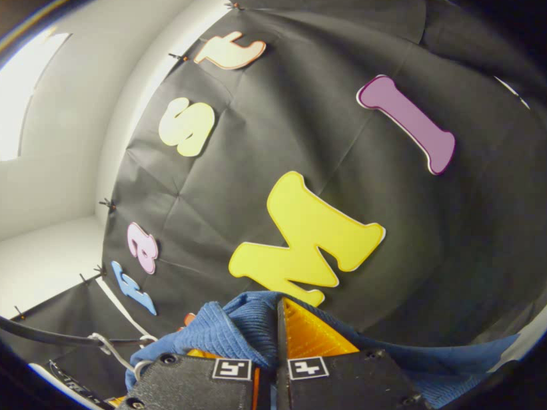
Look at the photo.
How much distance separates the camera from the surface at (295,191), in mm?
501 mm
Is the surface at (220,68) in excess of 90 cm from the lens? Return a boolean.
false
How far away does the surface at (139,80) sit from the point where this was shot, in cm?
97.7 cm
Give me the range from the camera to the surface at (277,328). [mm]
99 mm
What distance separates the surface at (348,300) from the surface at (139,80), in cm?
173.1 cm
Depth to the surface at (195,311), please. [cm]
64.1 cm
